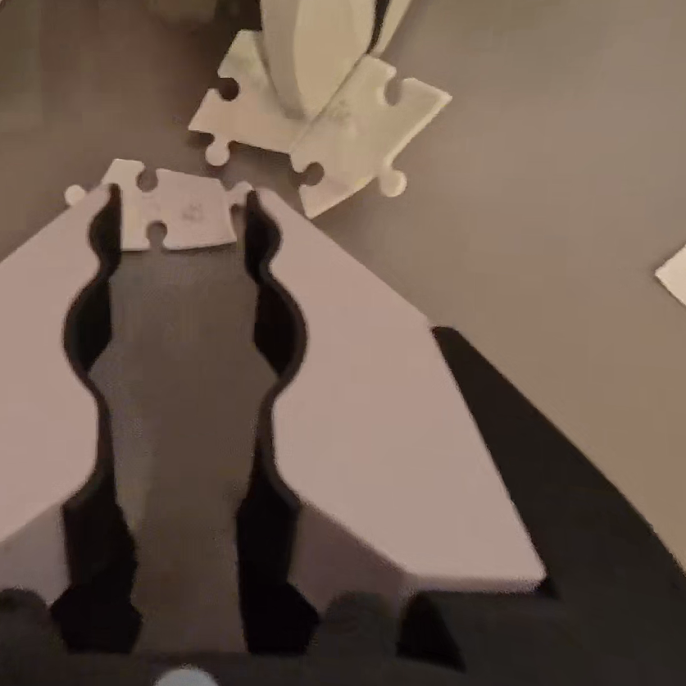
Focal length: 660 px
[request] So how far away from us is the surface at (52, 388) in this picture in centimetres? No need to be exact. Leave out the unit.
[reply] 8
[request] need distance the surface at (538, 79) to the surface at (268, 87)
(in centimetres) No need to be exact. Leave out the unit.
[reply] 7
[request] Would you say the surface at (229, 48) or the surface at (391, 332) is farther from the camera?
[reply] surface at (229, 48)
